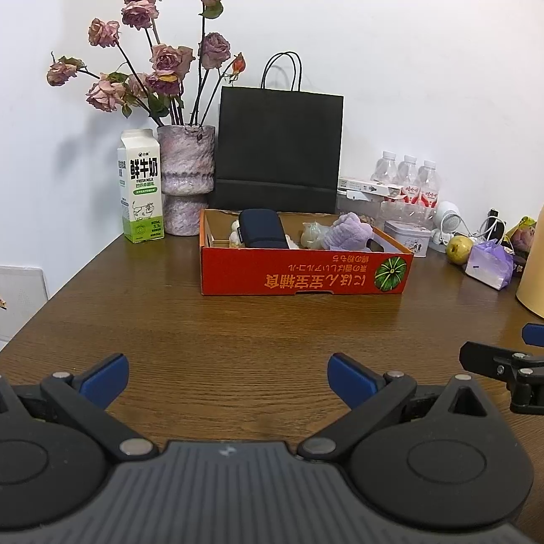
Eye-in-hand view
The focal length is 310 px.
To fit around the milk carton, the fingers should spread 8.4 cm.
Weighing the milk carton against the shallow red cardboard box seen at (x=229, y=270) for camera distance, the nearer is the shallow red cardboard box.
